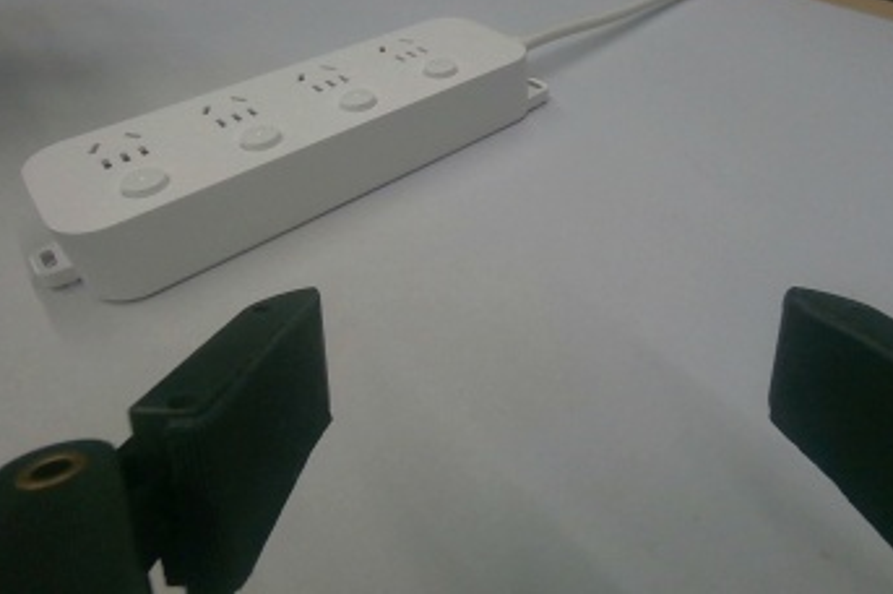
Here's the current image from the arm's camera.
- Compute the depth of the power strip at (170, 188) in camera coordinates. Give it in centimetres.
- 18.9cm
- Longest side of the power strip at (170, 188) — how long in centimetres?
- 19.4cm
